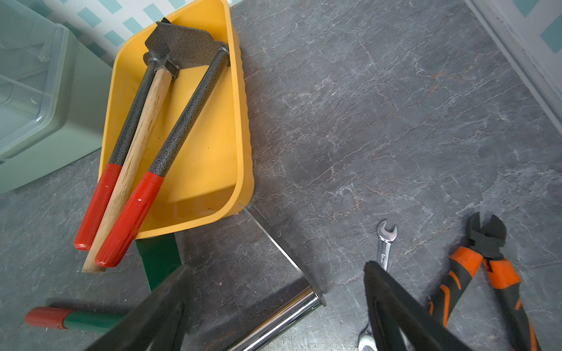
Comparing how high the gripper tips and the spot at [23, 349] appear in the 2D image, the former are higher.
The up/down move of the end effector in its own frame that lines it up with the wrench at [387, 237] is 3.1 inches down.
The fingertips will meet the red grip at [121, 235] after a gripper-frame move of 7.3 inches to the left, 3.2 inches down and 4.4 inches forward.
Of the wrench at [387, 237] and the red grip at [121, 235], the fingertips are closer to the wrench.
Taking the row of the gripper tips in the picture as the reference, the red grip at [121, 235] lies above it.
